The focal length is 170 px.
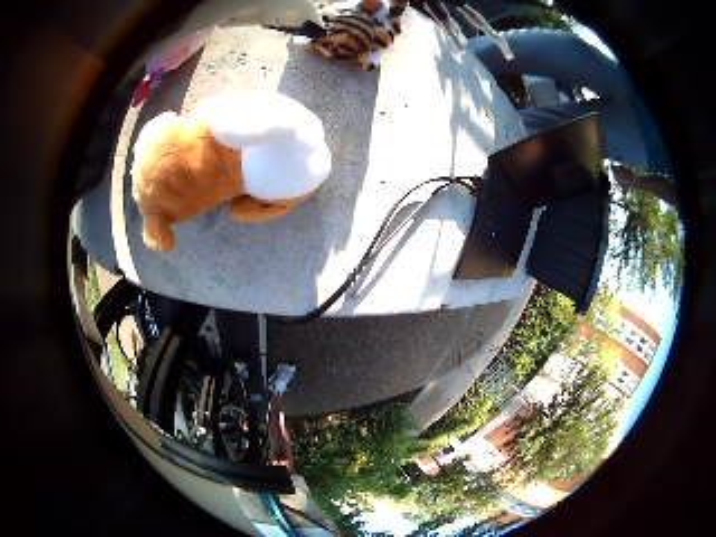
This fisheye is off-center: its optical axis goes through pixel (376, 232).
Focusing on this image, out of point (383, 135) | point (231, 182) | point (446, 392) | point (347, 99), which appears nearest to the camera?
point (231, 182)

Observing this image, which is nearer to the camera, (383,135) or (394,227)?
(383,135)

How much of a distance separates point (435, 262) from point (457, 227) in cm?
7.5

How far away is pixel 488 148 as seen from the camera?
0.835 feet

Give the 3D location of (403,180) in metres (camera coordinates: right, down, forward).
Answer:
(0.039, -0.085, 0.202)

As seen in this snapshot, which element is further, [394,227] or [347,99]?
[394,227]

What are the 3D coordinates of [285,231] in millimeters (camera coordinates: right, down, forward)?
(-93, -16, 165)

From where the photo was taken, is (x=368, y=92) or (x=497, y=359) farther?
(x=497, y=359)

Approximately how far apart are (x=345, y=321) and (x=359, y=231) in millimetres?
797

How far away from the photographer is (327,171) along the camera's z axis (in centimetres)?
11.5

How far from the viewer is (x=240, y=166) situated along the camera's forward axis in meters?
0.080

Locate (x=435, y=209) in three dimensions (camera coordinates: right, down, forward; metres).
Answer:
(0.093, -0.057, 0.241)

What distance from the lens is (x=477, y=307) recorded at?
1.486 m

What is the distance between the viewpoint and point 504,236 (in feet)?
1.106

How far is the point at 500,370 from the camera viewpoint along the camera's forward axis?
257.6 cm

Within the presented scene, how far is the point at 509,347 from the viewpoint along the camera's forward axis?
2669 mm

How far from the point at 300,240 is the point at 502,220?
394mm

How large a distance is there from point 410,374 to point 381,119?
1.862m

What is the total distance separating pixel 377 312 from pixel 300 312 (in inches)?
4.63

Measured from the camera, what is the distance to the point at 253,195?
0.104 m

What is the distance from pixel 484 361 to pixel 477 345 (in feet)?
4.192

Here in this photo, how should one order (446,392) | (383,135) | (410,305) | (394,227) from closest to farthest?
(383,135) → (394,227) → (410,305) → (446,392)

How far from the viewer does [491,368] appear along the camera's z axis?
276.0 cm
